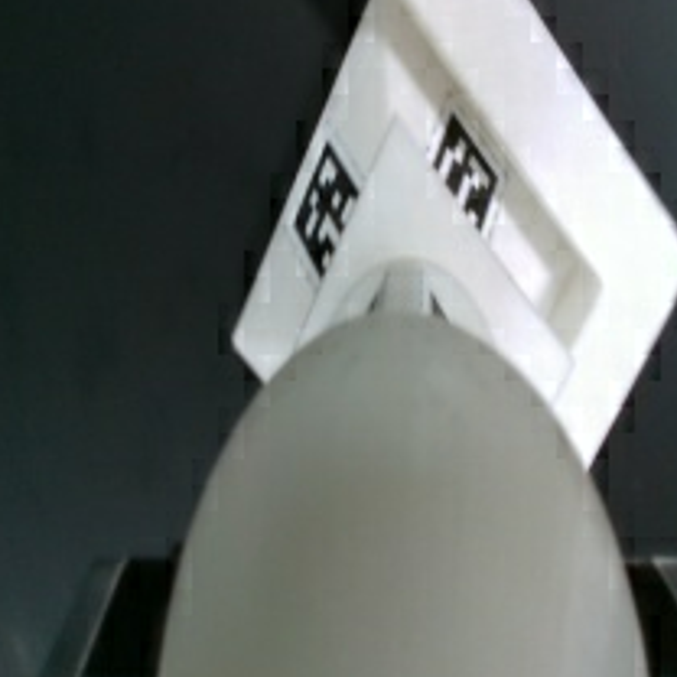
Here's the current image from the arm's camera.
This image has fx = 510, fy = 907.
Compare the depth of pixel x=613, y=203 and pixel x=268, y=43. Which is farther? pixel x=268, y=43
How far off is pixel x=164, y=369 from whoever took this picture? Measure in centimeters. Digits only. 20.0
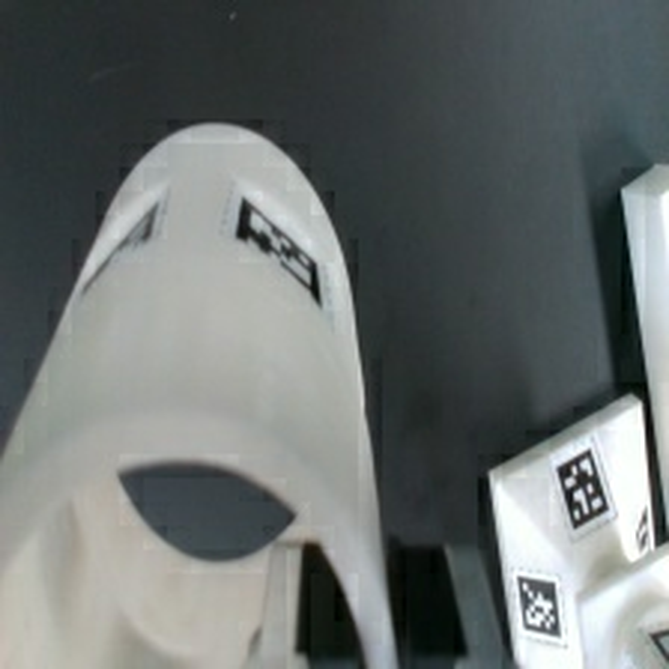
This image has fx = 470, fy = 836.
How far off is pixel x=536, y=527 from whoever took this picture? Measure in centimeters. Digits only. 25.9
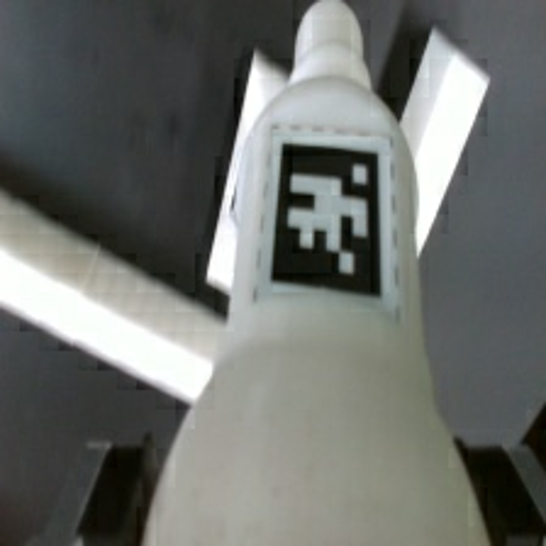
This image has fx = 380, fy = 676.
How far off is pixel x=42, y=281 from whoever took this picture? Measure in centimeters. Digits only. 21.7
